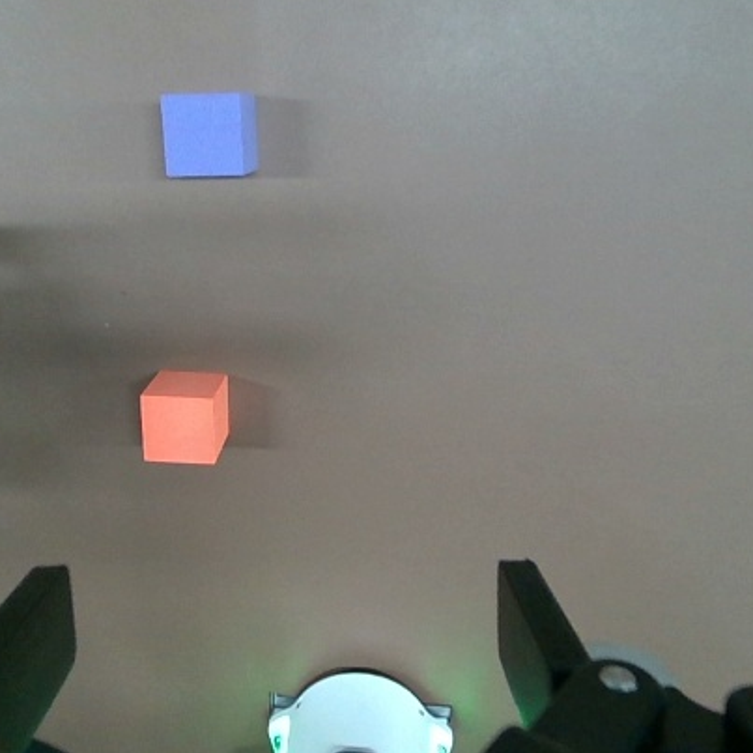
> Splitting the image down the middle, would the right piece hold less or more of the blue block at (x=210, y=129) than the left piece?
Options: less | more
less
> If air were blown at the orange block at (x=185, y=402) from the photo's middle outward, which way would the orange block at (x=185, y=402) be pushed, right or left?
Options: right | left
left
